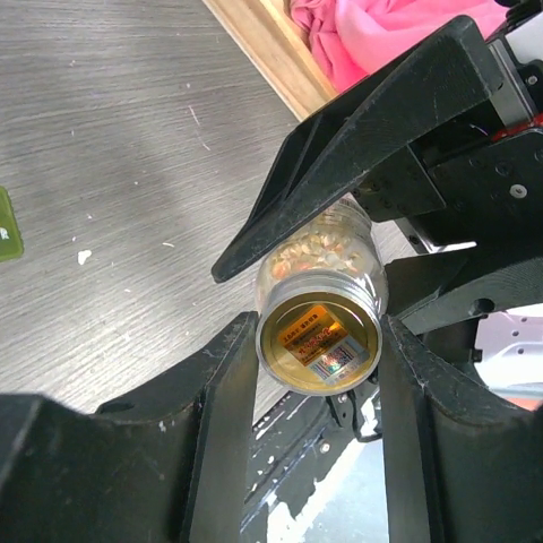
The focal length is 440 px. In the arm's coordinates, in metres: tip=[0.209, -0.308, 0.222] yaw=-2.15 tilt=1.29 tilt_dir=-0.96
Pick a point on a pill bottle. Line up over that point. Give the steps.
Pill bottle: pixel (321, 267)
Where the gripper would land: (53, 341)
Gap right in the image ~ -0.004 m
Gap up in the image ~ 0.018 m
Image right, in the arm's axes = (cos(yaw), sin(yaw)) = (cos(-2.15), sin(-2.15)) = (-0.547, -0.837)
Image up, in the arm's axes = (-sin(yaw), cos(yaw)) = (0.837, -0.547)
Move = gap right * image right + gap up * image up = -0.004 * (-0.547, -0.837) + 0.018 * (0.837, -0.547) = (0.017, -0.006) m
Goal = tip + move = (0.209, -0.308) + (0.017, -0.006) = (0.226, -0.314) m
Distance to move = sqrt(0.017**2 + (-0.006)**2) = 0.018 m
Lined up to begin with (within 0.02 m)? 0.018 < 0.02, so yes
